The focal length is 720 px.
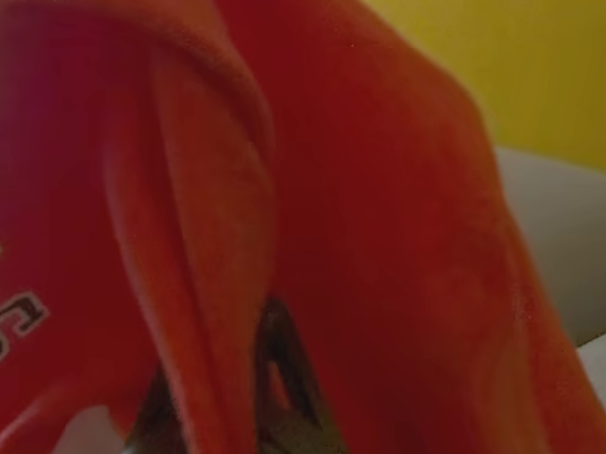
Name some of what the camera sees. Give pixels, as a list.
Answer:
- lettered garment [202, 155]

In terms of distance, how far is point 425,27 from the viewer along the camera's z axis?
3.976ft

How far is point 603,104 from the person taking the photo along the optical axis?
1.014 meters

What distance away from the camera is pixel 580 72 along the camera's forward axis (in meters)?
1.034

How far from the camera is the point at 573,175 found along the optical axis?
0.875 metres
